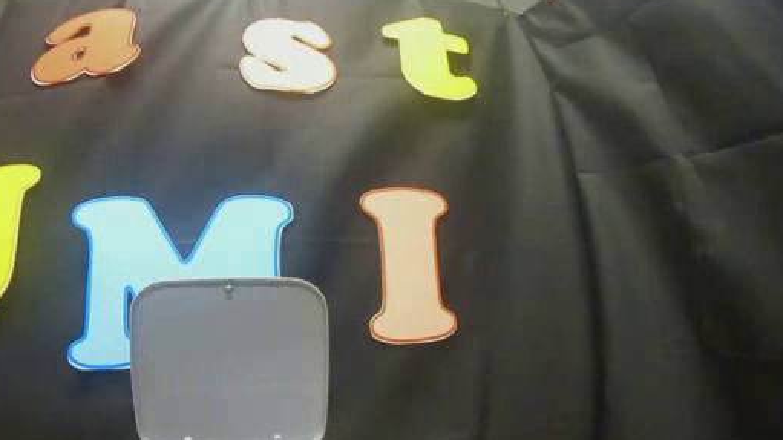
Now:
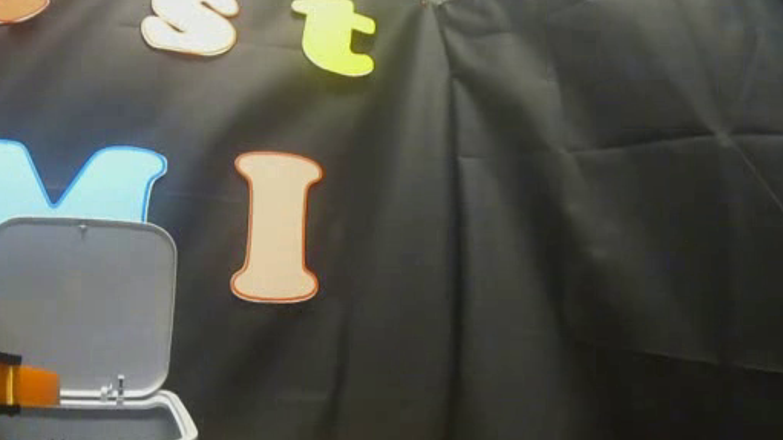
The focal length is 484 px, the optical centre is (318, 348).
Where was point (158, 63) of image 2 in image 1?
[264, 104]
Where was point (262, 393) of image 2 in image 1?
[411, 433]
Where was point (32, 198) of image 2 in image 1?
[163, 256]
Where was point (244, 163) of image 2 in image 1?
[368, 201]
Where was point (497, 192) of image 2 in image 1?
[620, 208]
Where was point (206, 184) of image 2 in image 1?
[334, 227]
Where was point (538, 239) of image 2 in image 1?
[668, 254]
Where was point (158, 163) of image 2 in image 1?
[284, 209]
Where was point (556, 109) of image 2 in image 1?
[663, 113]
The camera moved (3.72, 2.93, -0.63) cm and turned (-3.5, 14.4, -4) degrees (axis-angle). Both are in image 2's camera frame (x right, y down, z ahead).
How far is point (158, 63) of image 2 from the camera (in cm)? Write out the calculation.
Same point in image 1: (264, 104)
Lens distortion: too large to triangulate
Estimated depth ≈ 67.4 cm
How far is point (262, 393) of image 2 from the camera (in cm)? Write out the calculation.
Same point in image 1: (411, 433)
Lens distortion: too large to triangulate
Estimated depth ≈ 81.9 cm
